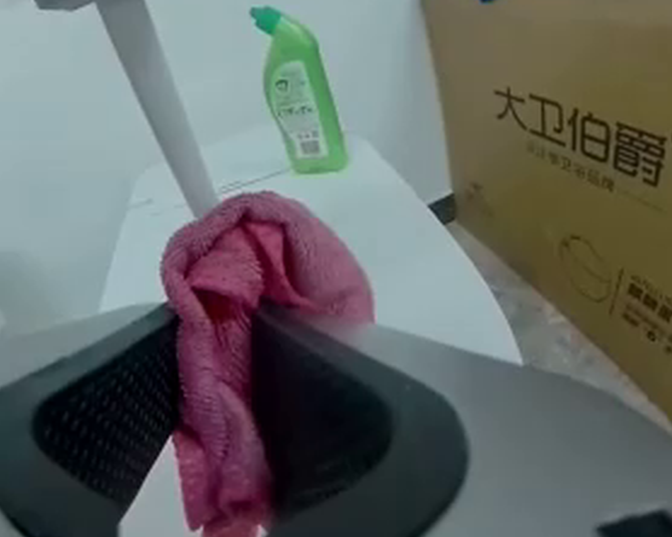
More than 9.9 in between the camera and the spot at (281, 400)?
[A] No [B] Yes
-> A
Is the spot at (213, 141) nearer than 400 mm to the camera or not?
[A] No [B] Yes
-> A
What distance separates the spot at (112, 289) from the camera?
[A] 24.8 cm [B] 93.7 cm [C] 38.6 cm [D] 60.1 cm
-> C
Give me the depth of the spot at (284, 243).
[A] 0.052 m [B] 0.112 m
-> B
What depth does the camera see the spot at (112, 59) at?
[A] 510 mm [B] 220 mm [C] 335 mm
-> A
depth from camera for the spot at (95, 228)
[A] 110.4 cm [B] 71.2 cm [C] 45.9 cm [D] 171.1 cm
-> B
